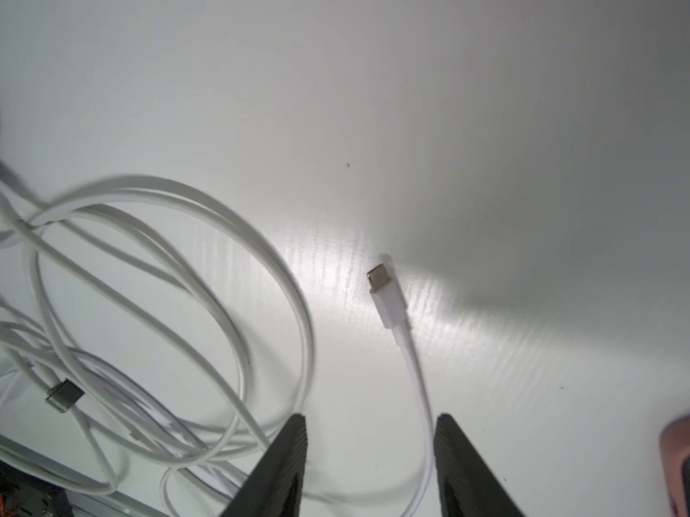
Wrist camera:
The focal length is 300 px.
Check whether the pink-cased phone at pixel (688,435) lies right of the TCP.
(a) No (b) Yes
b
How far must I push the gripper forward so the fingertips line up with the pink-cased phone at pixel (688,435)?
0.9 centimetres
